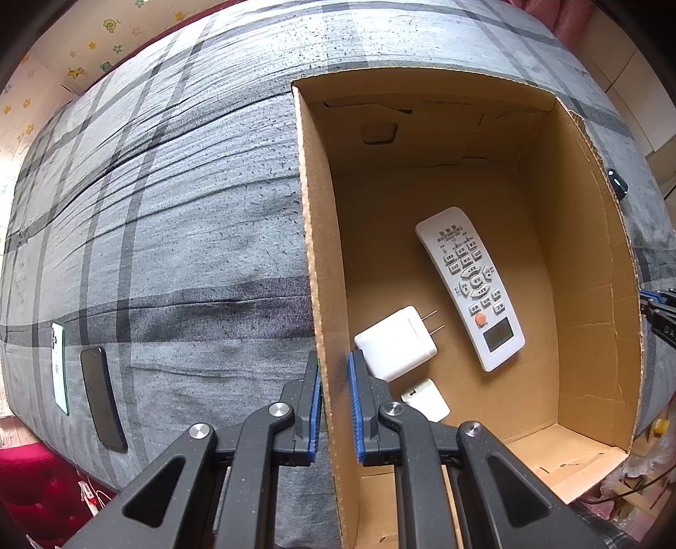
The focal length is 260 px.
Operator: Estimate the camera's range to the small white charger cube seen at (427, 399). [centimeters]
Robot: Approximately 17.1 cm.
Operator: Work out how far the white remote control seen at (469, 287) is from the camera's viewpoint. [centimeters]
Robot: The camera is 18.1 cm from the white remote control seen at (469, 287).
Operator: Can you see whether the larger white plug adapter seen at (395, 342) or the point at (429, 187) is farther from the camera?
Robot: The more distant is the point at (429, 187).
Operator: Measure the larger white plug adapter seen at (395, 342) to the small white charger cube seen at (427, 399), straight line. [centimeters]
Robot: Roughly 5.0 cm in a straight line.
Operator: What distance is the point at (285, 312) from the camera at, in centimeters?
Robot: Roughly 21.7 cm.
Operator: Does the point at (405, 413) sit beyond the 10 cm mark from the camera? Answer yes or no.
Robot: No
